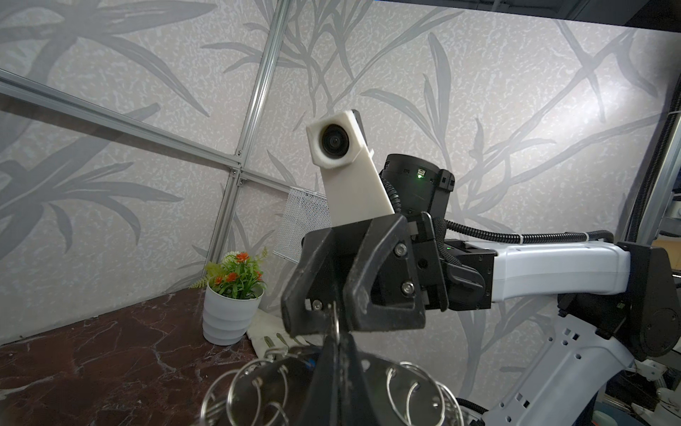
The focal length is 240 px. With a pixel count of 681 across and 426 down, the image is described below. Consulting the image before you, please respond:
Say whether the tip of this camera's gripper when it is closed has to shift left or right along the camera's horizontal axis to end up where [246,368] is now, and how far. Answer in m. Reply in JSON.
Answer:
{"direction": "left", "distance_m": 0.038}

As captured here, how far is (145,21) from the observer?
0.476m

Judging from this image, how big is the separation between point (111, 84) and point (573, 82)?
100.6cm

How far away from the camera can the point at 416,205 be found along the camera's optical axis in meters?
0.231

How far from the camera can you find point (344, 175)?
0.571 feet

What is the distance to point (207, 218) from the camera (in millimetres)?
762

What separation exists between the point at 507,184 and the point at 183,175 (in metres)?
0.849

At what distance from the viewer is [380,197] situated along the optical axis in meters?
0.168

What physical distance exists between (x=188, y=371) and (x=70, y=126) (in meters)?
0.463

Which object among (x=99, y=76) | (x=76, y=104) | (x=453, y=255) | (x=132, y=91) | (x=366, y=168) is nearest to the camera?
(x=366, y=168)

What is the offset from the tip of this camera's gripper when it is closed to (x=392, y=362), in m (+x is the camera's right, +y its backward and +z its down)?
(0.023, -0.007, 0.009)

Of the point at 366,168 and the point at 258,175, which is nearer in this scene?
the point at 366,168

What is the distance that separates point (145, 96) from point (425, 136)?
2.212ft

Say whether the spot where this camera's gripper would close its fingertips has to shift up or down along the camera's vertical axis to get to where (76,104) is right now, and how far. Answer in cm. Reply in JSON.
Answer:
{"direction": "up", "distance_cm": 21.8}

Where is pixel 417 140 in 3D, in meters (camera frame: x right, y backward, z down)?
(0.219, -0.670, -0.188)

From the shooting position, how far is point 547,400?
0.295 metres

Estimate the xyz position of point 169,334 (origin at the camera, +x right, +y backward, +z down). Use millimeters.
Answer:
(-372, -522, 249)

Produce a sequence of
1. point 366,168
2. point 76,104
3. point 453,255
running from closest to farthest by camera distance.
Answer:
point 366,168 < point 453,255 < point 76,104

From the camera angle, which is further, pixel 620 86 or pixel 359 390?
pixel 620 86

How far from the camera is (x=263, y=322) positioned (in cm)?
65.0

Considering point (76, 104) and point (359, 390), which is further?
point (76, 104)

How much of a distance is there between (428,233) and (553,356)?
301mm

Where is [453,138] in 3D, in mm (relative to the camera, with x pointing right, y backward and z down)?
(309, -645, -184)

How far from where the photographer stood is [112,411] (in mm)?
351

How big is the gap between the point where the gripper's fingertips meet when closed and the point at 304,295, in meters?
0.029

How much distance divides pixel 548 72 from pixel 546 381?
647mm

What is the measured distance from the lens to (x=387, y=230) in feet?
0.451
